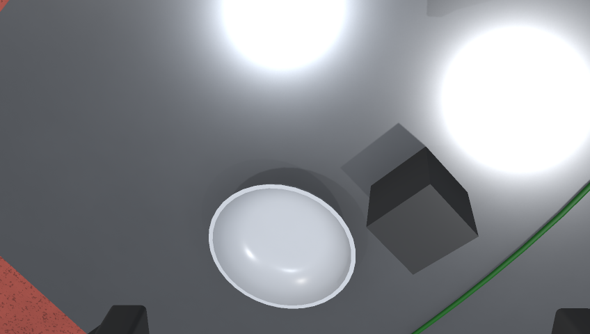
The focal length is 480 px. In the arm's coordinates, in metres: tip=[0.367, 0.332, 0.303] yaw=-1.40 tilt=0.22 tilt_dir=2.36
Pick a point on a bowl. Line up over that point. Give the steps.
Bowl: pixel (282, 245)
Spot straight below the gripper: (382, 64)
Offset right in the picture ≈ -0.063 m
Offset up in the picture ≈ -0.138 m
Picture right, in the arm's axes = (cos(yaw), sin(yaw)) = (cos(-1.40), sin(-1.40)) = (0.170, -0.985)
Picture up, in the arm's axes = (-sin(yaw), cos(yaw)) = (0.985, 0.170)
Move = offset right · picture right + offset up · picture up = -0.063 · (0.170, -0.985) + (-0.138) · (0.985, 0.170) = (-0.147, 0.039) m
Target = tip + move = (0.367, 0.332) + (-0.147, 0.039) = (0.220, 0.371) m
Length of the move = √((-0.147)² + 0.039²) = 0.152 m
Lined up before moving (within 0.02 m)? 0.152 ≥ 0.02, so no
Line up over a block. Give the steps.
Block: pixel (420, 211)
Spot straight below the gripper: (382, 64)
Offset right in the picture ≈ 0.028 m
Offset up in the picture ≈ -0.070 m
Picture right, in the arm's axes = (cos(yaw), sin(yaw)) = (cos(-1.40), sin(-1.40)) = (0.170, -0.985)
Picture up, in the arm's axes = (-sin(yaw), cos(yaw)) = (0.985, 0.170)
Move = offset right · picture right + offset up · picture up = 0.028 · (0.170, -0.985) + (-0.070) · (0.985, 0.170) = (-0.064, -0.039) m
Target = tip + move = (0.367, 0.332) + (-0.064, -0.039) = (0.303, 0.293) m
Length of the move = √((-0.064)² + (-0.039)²) = 0.075 m
Lined up before moving (within 0.02 m)? 0.075 ≥ 0.02, so no
